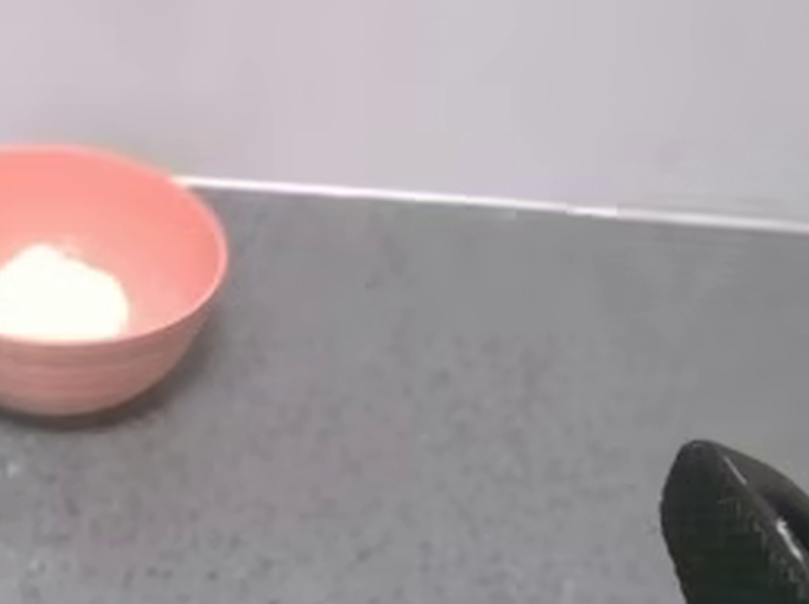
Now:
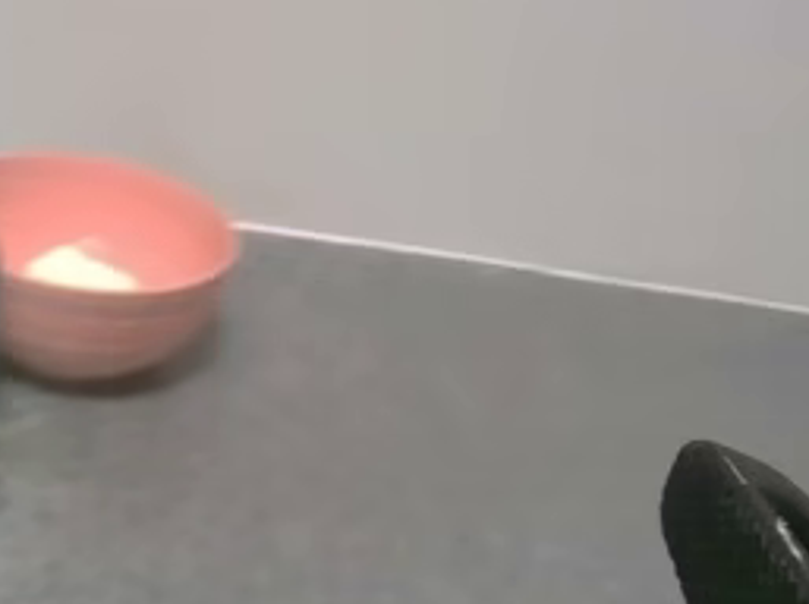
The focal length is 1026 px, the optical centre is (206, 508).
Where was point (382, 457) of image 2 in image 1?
[395, 477]
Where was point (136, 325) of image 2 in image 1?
[119, 368]
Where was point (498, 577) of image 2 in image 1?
out of view
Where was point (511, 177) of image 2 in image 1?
[528, 114]
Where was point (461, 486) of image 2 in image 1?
[481, 505]
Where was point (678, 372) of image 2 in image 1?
[713, 330]
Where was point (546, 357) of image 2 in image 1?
[569, 325]
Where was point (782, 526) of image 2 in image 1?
on the gripper
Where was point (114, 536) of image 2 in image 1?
out of view
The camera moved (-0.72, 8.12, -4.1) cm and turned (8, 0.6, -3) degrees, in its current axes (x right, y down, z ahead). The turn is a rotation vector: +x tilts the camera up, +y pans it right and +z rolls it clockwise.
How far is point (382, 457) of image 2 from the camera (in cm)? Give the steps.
Same point in image 1: (395, 477)
Lens distortion: small
With the camera's turn undone = (395, 477) rotated by (-8, -0.6, 3) degrees = (383, 630)
Shift in y = 630 − 457 = 173 px
Pixels from centre = 630 − 508 = 122 px
Depth = (focal length × move down − pixels from centre × move ahead) ÷ shift = (1026 × 8.12 − 122 × (-4.1)) ÷ 173 = (8331.12 − (-500.2)) ÷ 173 = 8831.32 ÷ 173 = 51.0 cm
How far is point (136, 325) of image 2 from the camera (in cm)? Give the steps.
Same point in image 1: (119, 368)
Lens distortion: small
With the camera's turn undone = (119, 368) rotated by (-8, -0.6, 3) degrees = (113, 507)
Shift in y = 507 − 325 = 182 px
Pixels from centre = 507 − 508 = -1 px
Depth = (focal length × move down − pixels from centre × move ahead) ÷ shift = (1026 × 8.12 − (-1) × (-4.1)) ÷ 182 = (8331.12 − 4.1) ÷ 182 = 8327.02 ÷ 182 = 45.8 cm
